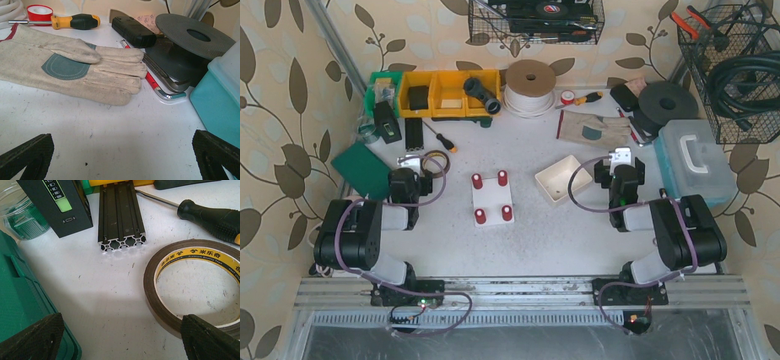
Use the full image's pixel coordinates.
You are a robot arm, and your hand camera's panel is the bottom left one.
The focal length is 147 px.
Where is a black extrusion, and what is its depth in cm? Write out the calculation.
Location: (119, 217)
Endpoints: (98, 219), (139, 211)
Size in the image = √((139 − 98)² + (219 − 211)²) = 42 px
Actual size ≈ 5.8 cm
Distance from the camera = focal length × actual size / size in the image = 147 × 5.8 / 42 = 20.3 cm
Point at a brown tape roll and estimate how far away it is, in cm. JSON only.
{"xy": [195, 288], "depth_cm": 14.3}
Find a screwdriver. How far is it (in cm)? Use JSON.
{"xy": [213, 221], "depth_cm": 15.7}
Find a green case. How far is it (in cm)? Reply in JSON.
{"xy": [22, 308], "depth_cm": 11.6}
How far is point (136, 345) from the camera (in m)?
0.127
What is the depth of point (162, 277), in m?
0.157
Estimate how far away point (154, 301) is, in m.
0.124
